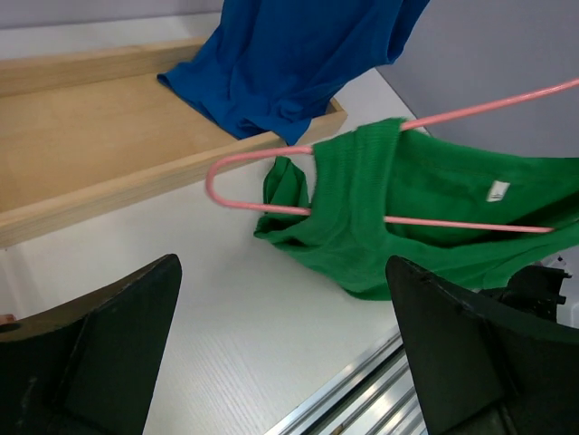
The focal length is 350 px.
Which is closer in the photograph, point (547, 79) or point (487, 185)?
point (487, 185)

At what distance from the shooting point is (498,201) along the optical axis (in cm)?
24.4

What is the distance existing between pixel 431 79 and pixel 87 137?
2.425 feet

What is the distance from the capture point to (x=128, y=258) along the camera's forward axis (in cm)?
45.1

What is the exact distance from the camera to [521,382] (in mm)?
67

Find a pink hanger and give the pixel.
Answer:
[261,207]

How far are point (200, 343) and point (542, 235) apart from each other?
37.3cm

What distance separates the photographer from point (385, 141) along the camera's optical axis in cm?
19.7

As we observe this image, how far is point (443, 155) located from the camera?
21.8 centimetres

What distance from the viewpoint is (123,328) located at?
0.100 meters

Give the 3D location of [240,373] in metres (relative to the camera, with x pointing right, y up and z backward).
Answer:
(-0.063, -0.189, -0.434)

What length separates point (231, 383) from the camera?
1.396 feet

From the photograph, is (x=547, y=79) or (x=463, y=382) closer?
(x=463, y=382)

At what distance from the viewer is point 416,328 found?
121mm

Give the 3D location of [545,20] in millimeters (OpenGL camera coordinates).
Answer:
(459, 360, -629)

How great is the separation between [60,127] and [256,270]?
345 millimetres

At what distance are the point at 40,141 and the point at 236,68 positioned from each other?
329 mm

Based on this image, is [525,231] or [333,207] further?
[525,231]
